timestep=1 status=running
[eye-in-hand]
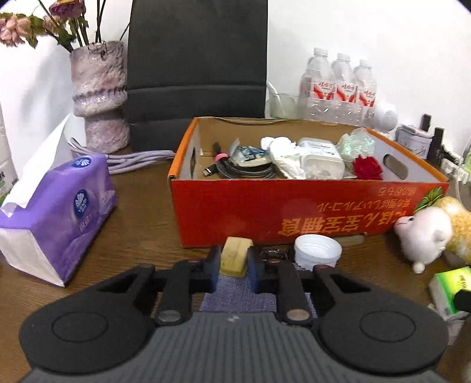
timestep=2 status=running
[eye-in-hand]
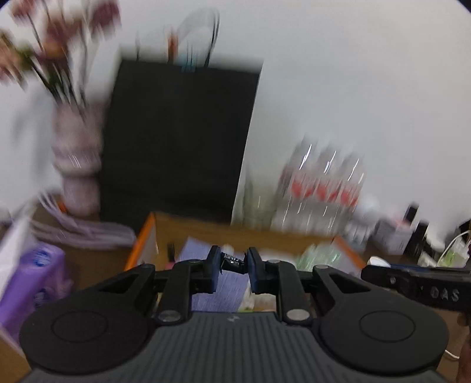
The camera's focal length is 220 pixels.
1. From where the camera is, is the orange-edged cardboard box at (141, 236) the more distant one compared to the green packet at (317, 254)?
no
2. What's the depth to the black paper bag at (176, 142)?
34.7 cm
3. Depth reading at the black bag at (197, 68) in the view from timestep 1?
33.2 cm
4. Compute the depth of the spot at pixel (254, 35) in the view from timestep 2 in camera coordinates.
37.2 cm
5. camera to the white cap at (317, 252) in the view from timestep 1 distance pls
16.5 cm
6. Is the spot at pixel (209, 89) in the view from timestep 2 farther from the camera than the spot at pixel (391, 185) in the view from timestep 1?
yes
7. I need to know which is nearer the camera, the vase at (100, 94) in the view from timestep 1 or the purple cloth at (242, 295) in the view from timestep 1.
the purple cloth
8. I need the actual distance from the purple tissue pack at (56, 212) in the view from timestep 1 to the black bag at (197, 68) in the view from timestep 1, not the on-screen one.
31.9 cm
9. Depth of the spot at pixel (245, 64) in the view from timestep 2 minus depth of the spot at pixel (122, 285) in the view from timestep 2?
32.1 cm
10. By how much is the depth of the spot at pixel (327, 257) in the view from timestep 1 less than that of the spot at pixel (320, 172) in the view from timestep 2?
30.5 cm
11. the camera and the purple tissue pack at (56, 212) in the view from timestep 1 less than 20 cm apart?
yes
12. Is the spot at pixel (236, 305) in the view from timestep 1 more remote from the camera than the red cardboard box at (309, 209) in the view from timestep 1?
no
